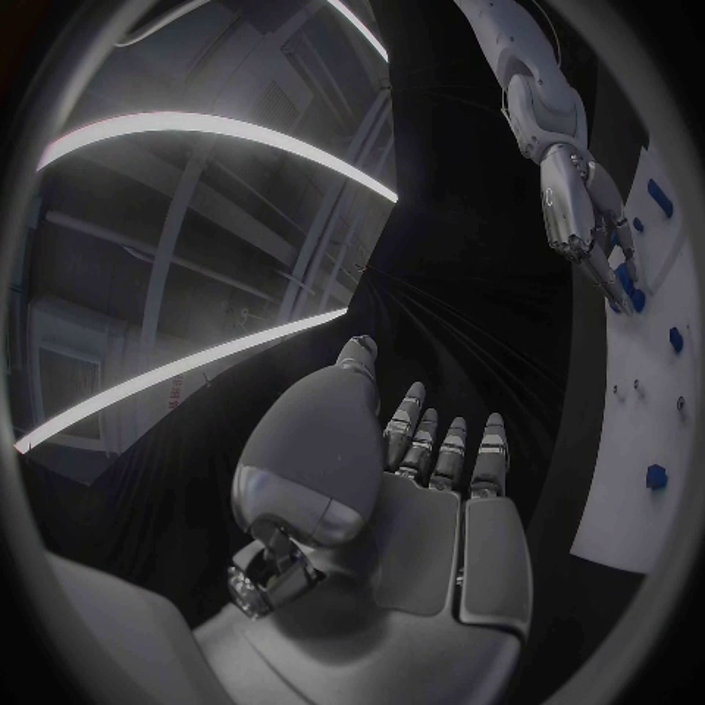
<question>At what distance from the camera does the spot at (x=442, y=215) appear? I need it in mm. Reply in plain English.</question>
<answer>The spot at (x=442, y=215) sits 1096 mm from the camera.</answer>
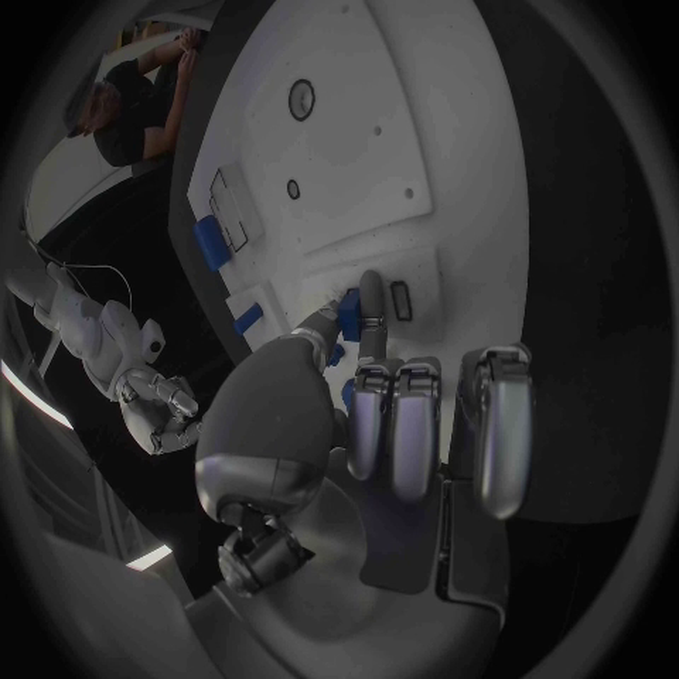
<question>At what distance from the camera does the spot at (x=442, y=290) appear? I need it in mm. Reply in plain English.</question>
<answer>The spot at (x=442, y=290) sits 104 mm from the camera.</answer>
